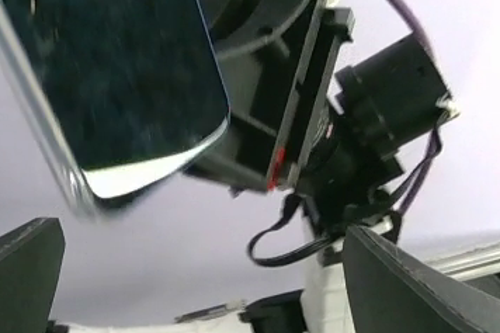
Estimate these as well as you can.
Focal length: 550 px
### Lateral offset, tool tip to the phone at (89, 10) in cm? A rough figure will do.
Left 3 centimeters.

### How far forward until the jaws are level with the phone at (89, 10) in cm? A rough figure will do.
5 centimeters.

